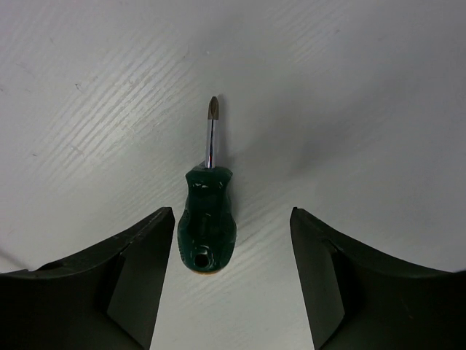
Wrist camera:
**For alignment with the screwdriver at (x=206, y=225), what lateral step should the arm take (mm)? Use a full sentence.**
The left/right displacement of the screwdriver at (x=206, y=225) relative to the tool tip is 12 millimeters left.

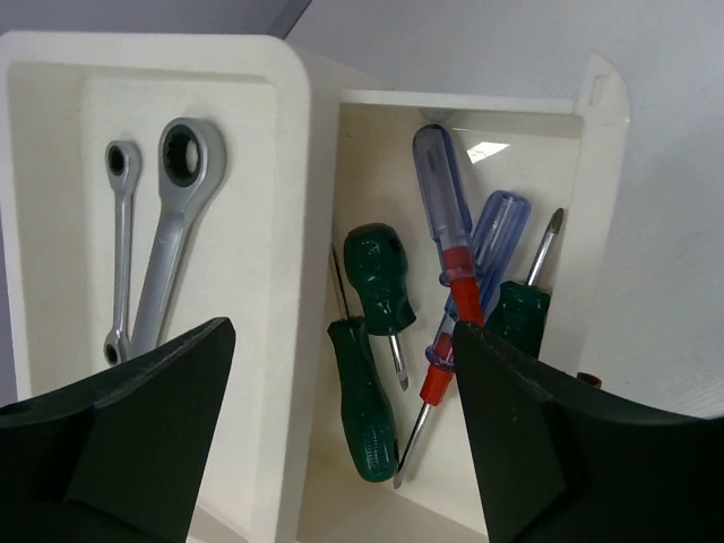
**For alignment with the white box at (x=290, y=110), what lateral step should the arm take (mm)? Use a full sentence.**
The left/right displacement of the white box at (x=290, y=110) relative to the tool tip is 20 millimeters left.

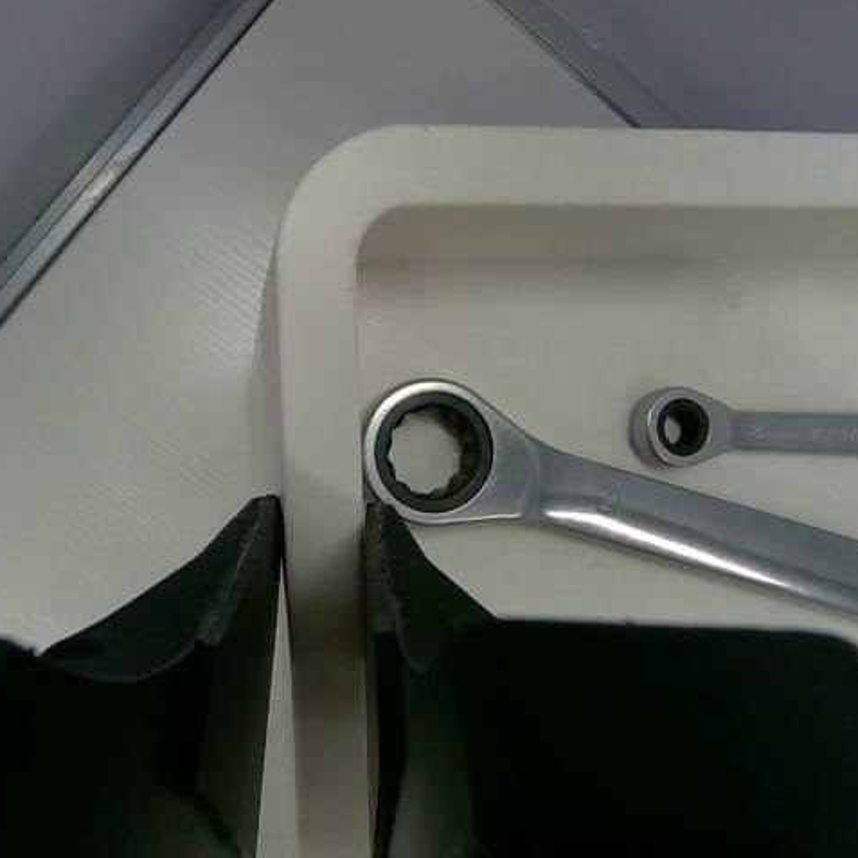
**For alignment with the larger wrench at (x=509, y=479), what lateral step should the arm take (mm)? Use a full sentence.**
The left/right displacement of the larger wrench at (x=509, y=479) relative to the tool tip is 42 millimeters right.

